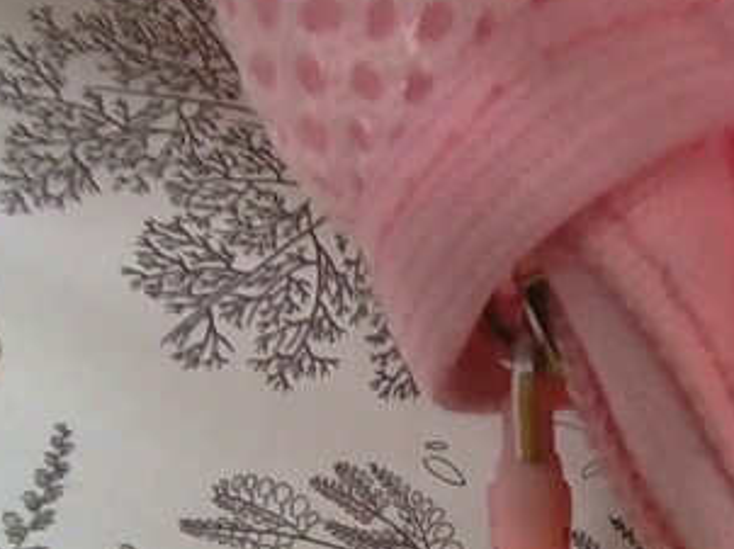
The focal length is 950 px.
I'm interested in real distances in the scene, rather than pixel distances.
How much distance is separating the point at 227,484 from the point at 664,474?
7.8 centimetres

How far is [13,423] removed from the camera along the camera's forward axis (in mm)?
123

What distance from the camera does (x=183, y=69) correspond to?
5.90 inches

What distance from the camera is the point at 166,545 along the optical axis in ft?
0.386

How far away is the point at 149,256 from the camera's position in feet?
0.443

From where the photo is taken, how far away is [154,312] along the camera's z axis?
0.132 meters

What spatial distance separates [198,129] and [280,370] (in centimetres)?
4.0

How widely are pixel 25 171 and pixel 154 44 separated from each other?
2.8cm

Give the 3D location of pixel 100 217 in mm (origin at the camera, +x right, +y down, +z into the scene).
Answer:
(-36, -8, 137)

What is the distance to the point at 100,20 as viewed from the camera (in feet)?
0.501

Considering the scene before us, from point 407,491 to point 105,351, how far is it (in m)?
0.043

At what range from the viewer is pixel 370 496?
0.122 meters

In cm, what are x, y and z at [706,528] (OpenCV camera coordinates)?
(2.0, 1.5, 5.2)

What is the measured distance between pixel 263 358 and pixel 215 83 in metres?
0.045

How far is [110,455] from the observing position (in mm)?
122

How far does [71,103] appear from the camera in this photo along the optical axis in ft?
0.478

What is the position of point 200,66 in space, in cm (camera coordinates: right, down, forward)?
(-2.4, -3.1, 15.0)
